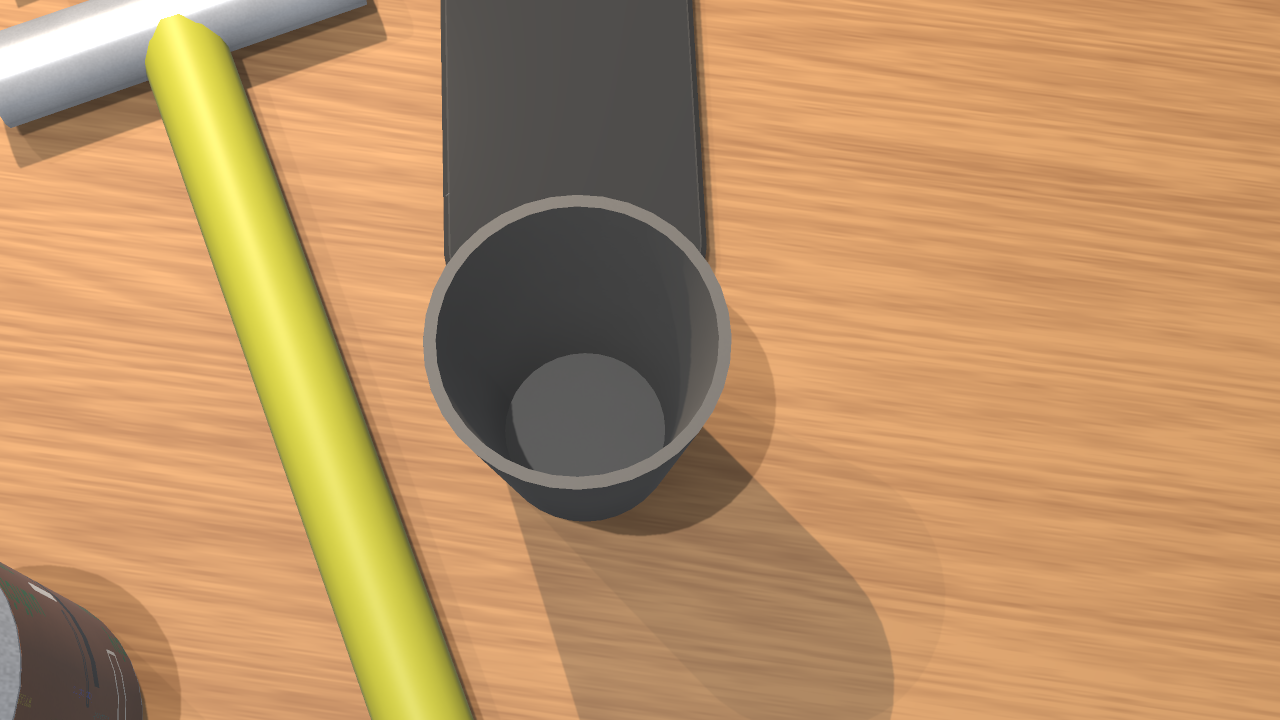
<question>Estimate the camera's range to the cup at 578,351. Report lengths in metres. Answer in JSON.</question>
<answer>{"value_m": 0.512}</answer>
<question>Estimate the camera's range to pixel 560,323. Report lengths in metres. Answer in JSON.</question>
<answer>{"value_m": 0.493}</answer>
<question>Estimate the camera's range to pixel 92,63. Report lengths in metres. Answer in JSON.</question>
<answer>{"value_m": 0.518}</answer>
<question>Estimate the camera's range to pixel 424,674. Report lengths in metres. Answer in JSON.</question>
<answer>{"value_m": 0.467}</answer>
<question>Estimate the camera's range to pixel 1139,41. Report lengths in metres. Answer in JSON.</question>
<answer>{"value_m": 0.547}</answer>
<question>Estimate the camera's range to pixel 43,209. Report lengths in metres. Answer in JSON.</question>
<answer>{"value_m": 0.529}</answer>
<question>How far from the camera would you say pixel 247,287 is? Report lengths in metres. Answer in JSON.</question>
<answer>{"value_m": 0.496}</answer>
